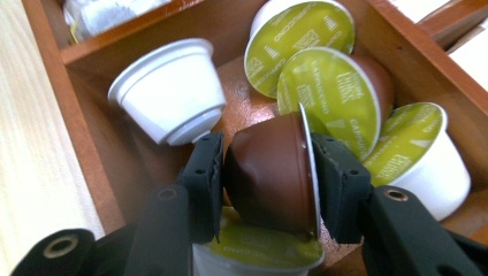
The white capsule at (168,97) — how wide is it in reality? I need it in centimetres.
~4.5 cm
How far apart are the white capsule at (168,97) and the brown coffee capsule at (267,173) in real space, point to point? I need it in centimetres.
~5.1 cm
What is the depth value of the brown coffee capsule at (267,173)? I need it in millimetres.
~74 mm
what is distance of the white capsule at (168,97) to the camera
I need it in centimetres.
~9.9 cm
